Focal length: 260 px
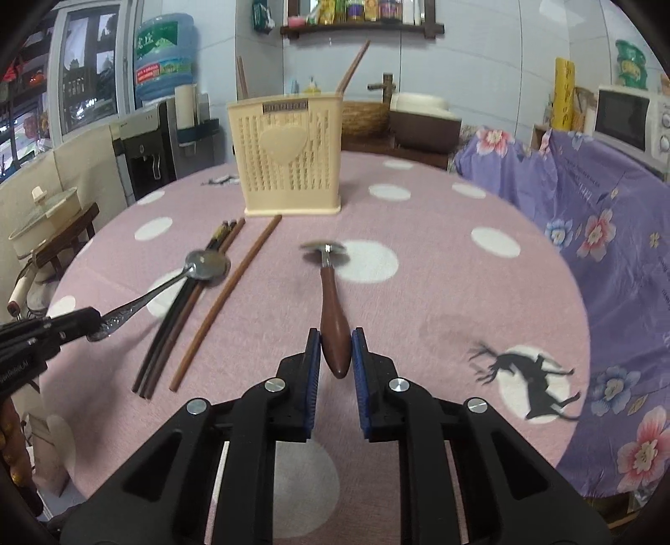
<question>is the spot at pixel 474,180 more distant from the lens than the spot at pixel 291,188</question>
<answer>yep</answer>
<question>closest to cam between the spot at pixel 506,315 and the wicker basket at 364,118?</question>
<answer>the spot at pixel 506,315</answer>
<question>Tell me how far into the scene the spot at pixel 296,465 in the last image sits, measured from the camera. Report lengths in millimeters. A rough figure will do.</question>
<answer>107 millimetres</answer>
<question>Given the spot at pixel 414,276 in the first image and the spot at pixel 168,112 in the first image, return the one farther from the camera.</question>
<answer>the spot at pixel 168,112 in the first image</answer>
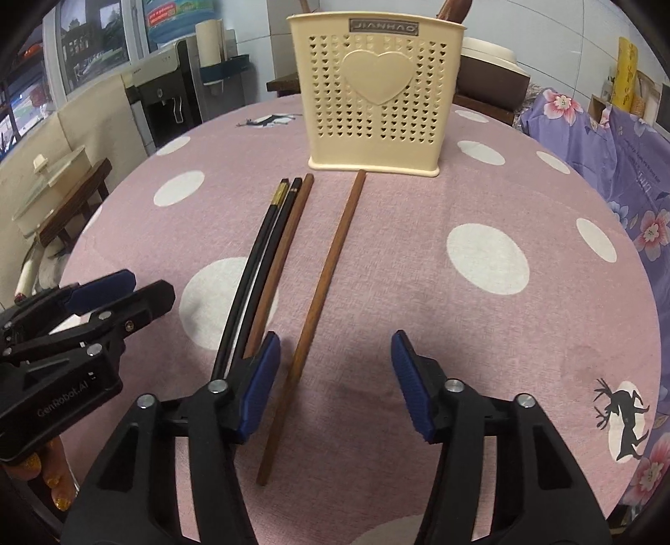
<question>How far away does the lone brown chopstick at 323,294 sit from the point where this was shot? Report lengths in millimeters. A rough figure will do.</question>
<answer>150 millimetres</answer>
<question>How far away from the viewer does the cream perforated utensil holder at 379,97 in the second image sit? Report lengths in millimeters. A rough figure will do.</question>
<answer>177 millimetres</answer>
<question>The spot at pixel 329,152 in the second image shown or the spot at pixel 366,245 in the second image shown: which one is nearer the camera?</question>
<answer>the spot at pixel 366,245 in the second image shown</answer>
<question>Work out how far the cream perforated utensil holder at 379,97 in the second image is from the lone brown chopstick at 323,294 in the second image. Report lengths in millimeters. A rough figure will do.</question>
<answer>166 millimetres</answer>
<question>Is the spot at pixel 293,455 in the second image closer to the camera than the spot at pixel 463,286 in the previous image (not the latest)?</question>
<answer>yep</answer>
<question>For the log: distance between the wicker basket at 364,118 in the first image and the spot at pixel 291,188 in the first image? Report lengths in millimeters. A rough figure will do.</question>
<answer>628 millimetres</answer>
